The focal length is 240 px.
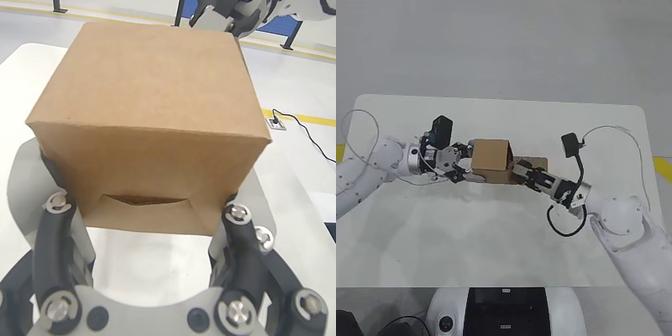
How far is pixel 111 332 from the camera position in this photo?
56mm

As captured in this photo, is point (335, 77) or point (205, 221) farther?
point (335, 77)

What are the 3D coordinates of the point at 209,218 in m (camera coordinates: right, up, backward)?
(0.020, -0.024, -0.117)

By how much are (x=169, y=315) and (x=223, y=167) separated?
0.05m

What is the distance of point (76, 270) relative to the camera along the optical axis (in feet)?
0.26

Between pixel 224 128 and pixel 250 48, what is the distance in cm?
319.4

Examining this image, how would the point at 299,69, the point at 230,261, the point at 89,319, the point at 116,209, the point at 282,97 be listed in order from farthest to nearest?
1. the point at 299,69
2. the point at 282,97
3. the point at 116,209
4. the point at 230,261
5. the point at 89,319

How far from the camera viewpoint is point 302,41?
3.01 metres

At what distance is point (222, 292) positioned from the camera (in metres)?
0.07

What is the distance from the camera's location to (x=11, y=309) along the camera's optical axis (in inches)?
2.77

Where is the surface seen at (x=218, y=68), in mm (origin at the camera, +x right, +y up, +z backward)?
(22, 42, -98)

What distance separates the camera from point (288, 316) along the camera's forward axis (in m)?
0.07

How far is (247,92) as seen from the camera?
90 millimetres

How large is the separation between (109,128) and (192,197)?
1.89 inches

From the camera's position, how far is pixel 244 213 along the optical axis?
94 millimetres

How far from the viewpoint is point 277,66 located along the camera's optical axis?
2.51 metres

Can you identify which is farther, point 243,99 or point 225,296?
point 243,99

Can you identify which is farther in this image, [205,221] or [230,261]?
[205,221]

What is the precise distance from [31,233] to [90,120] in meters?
0.05

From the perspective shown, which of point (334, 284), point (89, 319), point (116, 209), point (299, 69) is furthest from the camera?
point (299, 69)

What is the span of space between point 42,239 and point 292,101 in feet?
7.63

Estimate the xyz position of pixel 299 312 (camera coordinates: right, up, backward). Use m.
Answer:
(0.039, -0.043, -0.072)
